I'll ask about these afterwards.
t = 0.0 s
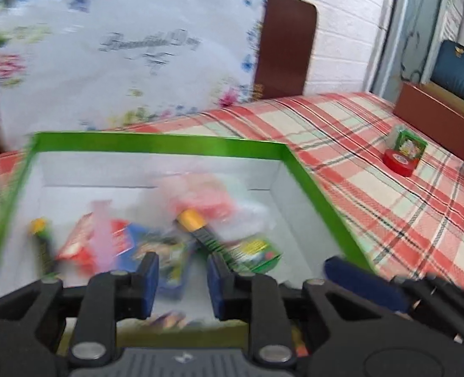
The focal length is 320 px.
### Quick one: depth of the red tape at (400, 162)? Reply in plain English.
The distance from the camera to the red tape at (400, 162) comes out to 0.547 metres.

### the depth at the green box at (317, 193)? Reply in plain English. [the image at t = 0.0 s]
The picture puts the green box at (317, 193) at a depth of 0.305 metres.

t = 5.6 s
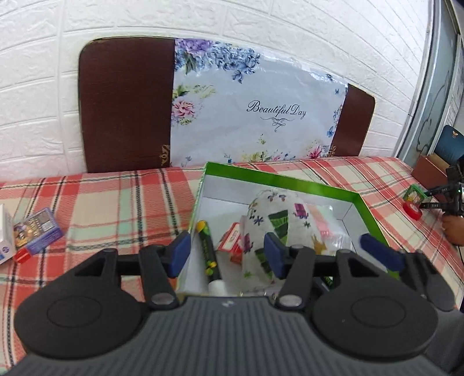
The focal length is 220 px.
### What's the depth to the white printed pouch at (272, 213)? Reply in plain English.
The estimated depth of the white printed pouch at (272, 213) from the camera is 0.238 metres.

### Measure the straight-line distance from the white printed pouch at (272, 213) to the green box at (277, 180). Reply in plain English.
The distance separating the white printed pouch at (272, 213) and the green box at (277, 180) is roughly 0.108 metres.

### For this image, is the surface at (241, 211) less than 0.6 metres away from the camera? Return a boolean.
true

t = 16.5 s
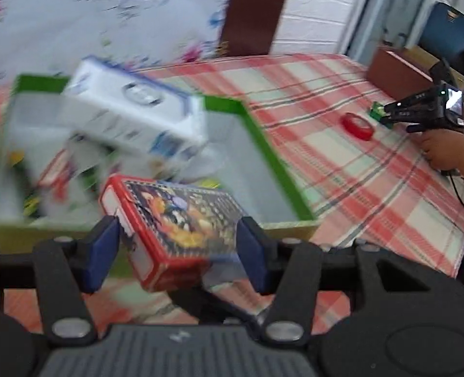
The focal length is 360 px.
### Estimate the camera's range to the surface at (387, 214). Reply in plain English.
Looking through the camera, the surface at (387, 214) is about 0.491 metres away.

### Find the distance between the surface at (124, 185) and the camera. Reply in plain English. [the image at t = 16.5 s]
The surface at (124, 185) has a depth from the camera of 0.152 metres.

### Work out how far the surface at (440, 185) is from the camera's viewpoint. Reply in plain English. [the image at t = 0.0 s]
The distance from the camera to the surface at (440, 185) comes out to 0.555 metres.

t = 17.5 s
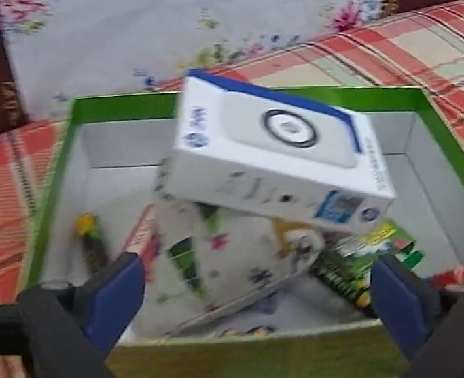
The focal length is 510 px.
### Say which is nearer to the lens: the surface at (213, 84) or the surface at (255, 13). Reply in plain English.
Between the surface at (213, 84) and the surface at (255, 13), the one more in the foreground is the surface at (213, 84).

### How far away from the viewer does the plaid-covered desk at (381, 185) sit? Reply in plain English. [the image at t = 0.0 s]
From where the picture was taken, the plaid-covered desk at (381, 185) is about 0.486 metres away.

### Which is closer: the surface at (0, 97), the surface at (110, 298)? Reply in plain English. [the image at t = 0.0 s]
For the surface at (0, 97) versus the surface at (110, 298), closer to the camera is the surface at (110, 298).

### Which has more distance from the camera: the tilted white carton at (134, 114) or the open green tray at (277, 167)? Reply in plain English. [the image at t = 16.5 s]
Of the open green tray at (277, 167) and the tilted white carton at (134, 114), the camera is farther from the open green tray.

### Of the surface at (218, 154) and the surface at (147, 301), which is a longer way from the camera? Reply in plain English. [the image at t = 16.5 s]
Between the surface at (218, 154) and the surface at (147, 301), the object deeper in the scene is the surface at (218, 154).

